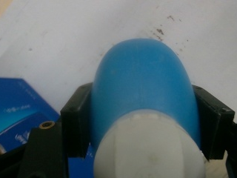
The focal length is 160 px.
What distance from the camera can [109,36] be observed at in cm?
32.0

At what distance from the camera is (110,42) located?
320 mm

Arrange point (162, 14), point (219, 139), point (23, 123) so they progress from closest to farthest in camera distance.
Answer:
1. point (219, 139)
2. point (23, 123)
3. point (162, 14)

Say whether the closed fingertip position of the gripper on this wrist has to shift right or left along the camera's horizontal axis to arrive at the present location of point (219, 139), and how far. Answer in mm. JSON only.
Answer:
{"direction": "right", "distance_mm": 34}

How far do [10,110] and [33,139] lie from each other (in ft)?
0.70

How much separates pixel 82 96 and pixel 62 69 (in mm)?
266

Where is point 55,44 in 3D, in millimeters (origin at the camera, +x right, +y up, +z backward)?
(-127, 90, -329)

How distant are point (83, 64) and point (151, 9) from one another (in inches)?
6.70

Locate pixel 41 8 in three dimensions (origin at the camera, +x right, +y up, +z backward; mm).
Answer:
(-155, 163, -327)

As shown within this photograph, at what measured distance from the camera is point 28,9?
12.95 inches

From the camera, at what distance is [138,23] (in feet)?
1.03

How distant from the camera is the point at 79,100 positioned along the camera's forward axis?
0.270 feet

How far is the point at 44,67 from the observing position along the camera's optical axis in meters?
0.33

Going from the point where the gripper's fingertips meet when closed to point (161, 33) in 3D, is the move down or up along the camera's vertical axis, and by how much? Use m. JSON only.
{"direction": "up", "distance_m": 0.115}

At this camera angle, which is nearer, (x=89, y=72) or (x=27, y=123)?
(x=27, y=123)

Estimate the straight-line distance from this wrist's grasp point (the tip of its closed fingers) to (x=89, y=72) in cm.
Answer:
23.0

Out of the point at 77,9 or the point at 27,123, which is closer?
the point at 27,123

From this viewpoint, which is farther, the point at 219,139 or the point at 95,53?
the point at 95,53

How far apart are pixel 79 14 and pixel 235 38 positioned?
310mm

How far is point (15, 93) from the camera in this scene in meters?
0.28

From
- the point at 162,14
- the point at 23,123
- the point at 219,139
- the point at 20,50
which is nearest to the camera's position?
the point at 219,139

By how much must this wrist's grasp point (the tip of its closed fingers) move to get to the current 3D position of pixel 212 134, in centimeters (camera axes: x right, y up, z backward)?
(3.1, -1.5, 3.8)

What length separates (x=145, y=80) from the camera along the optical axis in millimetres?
77

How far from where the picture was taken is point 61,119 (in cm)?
7.5

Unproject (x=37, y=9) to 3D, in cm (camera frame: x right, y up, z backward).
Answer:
(-16.5, 16.2, -32.7)

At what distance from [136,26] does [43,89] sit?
9.02 inches

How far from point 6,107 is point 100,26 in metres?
0.21
